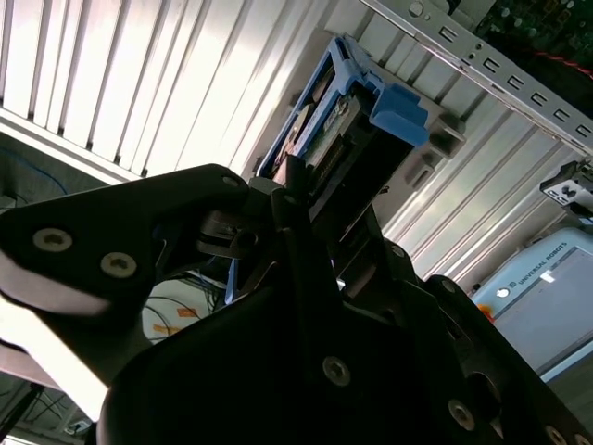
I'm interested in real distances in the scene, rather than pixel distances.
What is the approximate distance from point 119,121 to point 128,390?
1.602ft

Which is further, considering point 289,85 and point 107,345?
point 289,85

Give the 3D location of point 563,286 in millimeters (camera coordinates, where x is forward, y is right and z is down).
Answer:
(518, 383, 95)

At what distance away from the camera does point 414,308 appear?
92 mm

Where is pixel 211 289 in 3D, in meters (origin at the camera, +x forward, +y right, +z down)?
(1.520, -0.347, 0.287)

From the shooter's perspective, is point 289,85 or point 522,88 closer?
point 522,88

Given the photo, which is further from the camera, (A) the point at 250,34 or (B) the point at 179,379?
(A) the point at 250,34

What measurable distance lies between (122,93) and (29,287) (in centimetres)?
45.5

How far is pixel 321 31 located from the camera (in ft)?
1.30

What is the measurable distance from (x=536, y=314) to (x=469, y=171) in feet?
0.85

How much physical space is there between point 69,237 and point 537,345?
2.293 ft

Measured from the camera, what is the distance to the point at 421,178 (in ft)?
1.47

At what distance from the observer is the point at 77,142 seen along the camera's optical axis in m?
0.49

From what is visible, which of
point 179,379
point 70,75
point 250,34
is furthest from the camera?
point 70,75

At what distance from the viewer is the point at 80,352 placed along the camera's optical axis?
6.4 centimetres

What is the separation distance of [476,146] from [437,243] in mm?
147

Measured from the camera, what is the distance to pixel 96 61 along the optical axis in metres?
0.43

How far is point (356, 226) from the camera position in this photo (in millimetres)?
134

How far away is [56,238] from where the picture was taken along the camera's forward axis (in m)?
0.07

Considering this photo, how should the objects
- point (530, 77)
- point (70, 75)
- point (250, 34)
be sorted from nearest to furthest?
point (530, 77) → point (250, 34) → point (70, 75)

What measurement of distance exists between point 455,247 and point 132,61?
1.610ft

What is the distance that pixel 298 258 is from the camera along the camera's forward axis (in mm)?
90

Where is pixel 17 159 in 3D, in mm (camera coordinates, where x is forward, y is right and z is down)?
(1469, -1127, -245)
